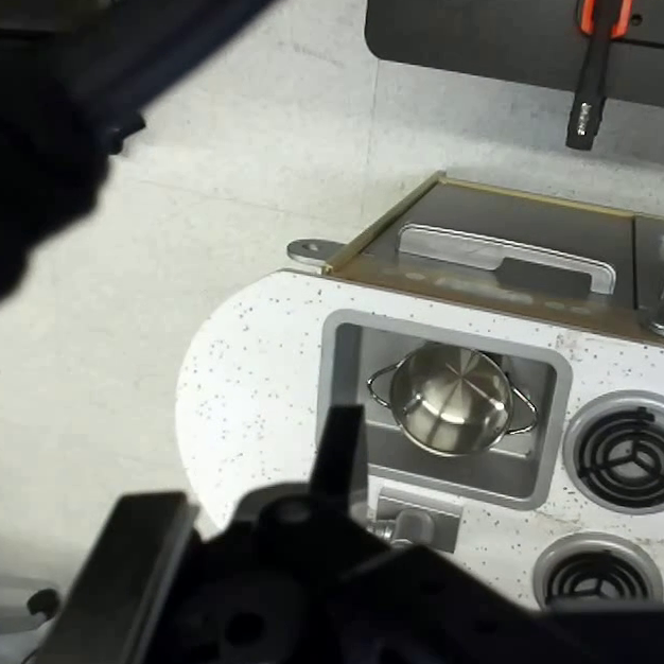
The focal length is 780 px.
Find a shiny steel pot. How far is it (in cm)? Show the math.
Location: (451, 398)
Edge pixels: (413, 351), (489, 448)
Size in the image = sqrt((489 - 413)^2 + (448 - 351)^2) = 123 px
True size ≈ 13.3 cm
Depth = focal length * true size / size in the image = 780 * 13.3 / 123 = 84.3 cm
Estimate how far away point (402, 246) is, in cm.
88.6
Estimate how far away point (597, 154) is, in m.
1.209
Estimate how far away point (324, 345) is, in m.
0.809
